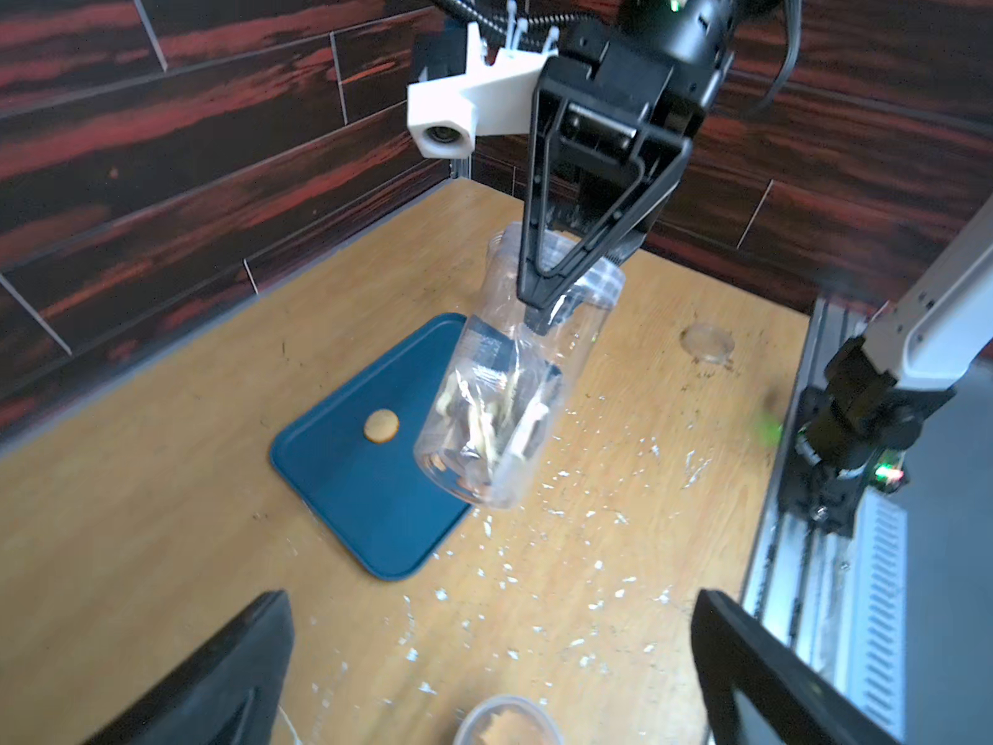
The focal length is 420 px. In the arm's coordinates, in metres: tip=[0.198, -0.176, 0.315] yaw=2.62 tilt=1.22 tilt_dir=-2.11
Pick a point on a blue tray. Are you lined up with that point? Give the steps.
Blue tray: at (361, 482)
Where the gripper would land, going straight down: (471, 741)
Offset right in the picture ~ -0.120 m
Offset up in the picture ~ 0.200 m
Picture right, in the arm's axes = (cos(yaw), sin(yaw)) = (cos(2.62), sin(2.62)) = (-0.867, 0.498)
Picture up, in the arm's axes = (-sin(yaw), cos(yaw)) = (-0.498, -0.867)
Move = offset right * picture right + offset up * picture up = -0.120 * (-0.867, 0.498) + 0.200 * (-0.498, -0.867) = (0.004, -0.233) m
New position = tip + move = (0.198, -0.176) + (0.004, -0.233) = (0.202, -0.409) m
Distance to move = sqrt(0.004**2 + (-0.233)**2) = 0.233 m
Lined up (within 0.02 m)? 0.233 >= 0.02, so no
